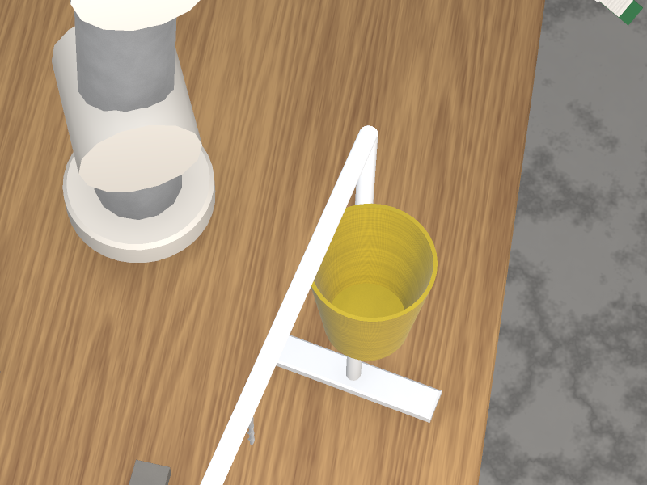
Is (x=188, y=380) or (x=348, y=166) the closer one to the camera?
(x=348, y=166)

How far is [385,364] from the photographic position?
5.800 feet

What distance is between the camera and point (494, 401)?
2.73m

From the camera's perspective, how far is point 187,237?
179.9 centimetres

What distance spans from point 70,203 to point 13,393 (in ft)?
0.61

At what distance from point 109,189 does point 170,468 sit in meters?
0.25

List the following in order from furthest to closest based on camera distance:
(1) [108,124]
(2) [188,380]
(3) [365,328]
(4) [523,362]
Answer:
1. (4) [523,362]
2. (2) [188,380]
3. (1) [108,124]
4. (3) [365,328]

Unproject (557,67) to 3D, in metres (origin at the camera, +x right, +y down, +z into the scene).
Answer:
(0.362, -0.271, 2.986)

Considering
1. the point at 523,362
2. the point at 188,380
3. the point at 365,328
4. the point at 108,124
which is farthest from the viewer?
the point at 523,362

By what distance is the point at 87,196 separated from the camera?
1804 mm

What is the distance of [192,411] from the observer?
174.5 cm

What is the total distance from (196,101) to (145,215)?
0.519 ft

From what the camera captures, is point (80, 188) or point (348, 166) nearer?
point (348, 166)

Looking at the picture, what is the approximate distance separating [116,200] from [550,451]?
111.5 centimetres

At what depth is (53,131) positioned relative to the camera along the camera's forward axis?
187.5 cm

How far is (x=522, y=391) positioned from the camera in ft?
8.99

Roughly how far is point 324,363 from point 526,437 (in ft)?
3.31

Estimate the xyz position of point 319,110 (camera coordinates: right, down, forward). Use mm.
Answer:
(-4, -129, 1889)

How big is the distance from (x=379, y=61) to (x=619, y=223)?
3.394ft

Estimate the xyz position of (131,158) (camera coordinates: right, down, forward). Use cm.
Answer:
(-16.4, -7.2, 165.4)

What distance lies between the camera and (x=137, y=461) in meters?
1.71

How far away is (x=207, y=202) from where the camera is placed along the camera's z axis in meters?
1.80

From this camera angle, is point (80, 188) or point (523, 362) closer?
point (80, 188)
